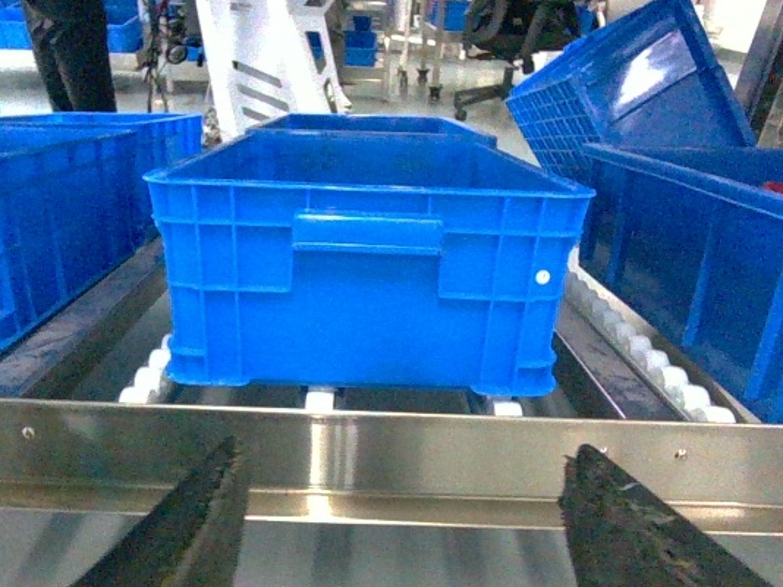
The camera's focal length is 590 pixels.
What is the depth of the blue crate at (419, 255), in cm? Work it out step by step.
Physical span: about 29.3 cm
Opposite edges: (163, 245), (566, 261)
Apparent span = sqrt((566 - 163)^2 + (261 - 245)^2) = 403 px
Depth = focal length * physical span / apparent span = 590 * 29.3 / 403 = 42.9 cm
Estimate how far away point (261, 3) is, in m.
1.675
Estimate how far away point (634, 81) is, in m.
0.845
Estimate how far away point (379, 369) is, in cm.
46.5
